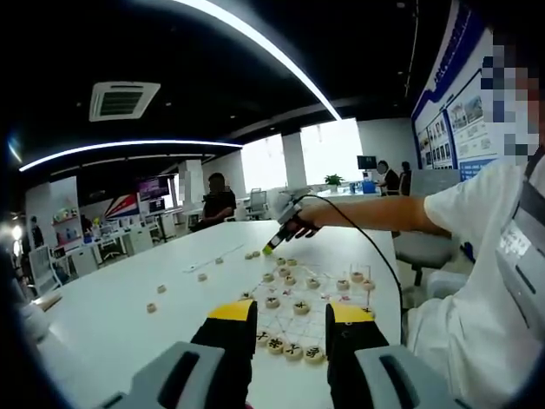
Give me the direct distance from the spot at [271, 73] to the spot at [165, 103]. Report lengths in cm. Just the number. 177.1
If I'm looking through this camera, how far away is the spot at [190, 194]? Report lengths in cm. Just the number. 599.9
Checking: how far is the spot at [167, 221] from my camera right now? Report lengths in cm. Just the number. 470.1
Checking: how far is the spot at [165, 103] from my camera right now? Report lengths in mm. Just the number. 2196
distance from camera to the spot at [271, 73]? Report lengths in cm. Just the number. 253.3
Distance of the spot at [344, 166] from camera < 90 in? no
